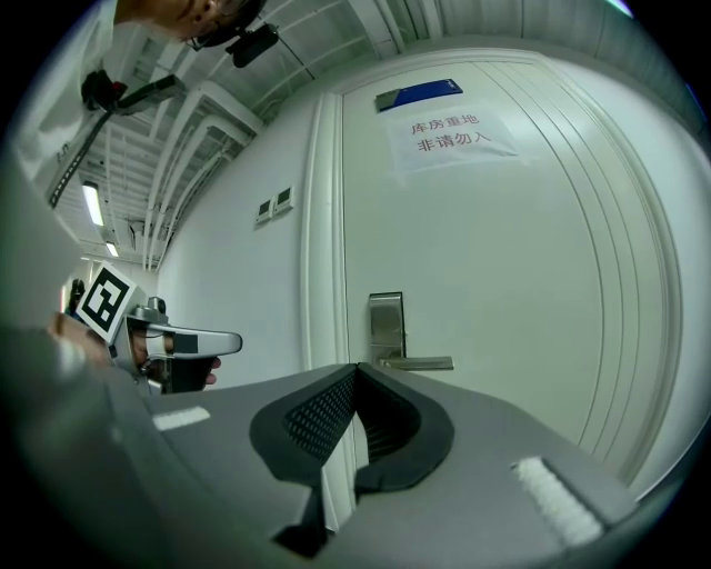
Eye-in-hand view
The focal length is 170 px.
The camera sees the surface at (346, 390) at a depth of 9 centimetres.
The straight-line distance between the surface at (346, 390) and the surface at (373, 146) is 53 centimetres.
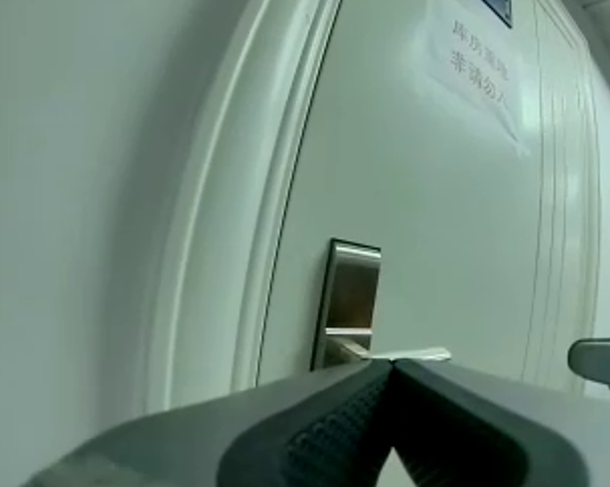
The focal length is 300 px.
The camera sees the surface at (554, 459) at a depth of 4 centimetres.
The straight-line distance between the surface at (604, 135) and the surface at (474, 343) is 105 centimetres.
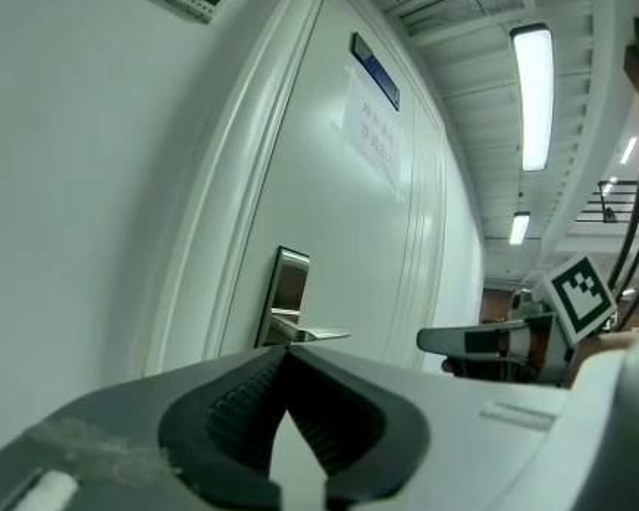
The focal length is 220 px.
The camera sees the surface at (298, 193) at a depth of 37 centimetres.
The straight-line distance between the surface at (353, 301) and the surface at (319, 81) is 49 centimetres.
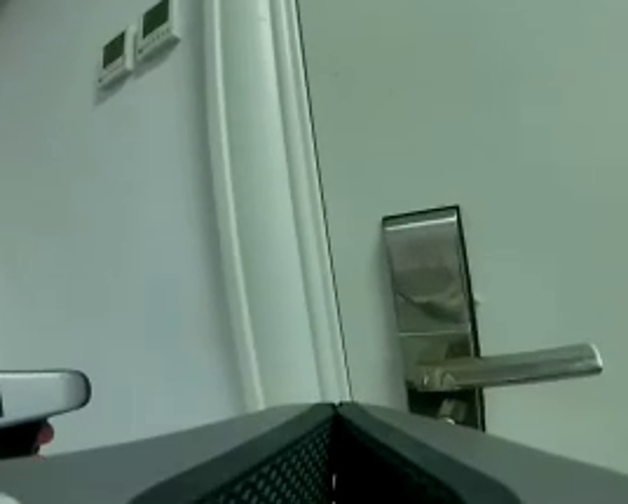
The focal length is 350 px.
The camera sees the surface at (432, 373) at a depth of 29 centimetres.
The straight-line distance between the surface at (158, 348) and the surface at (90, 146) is 36 centimetres.
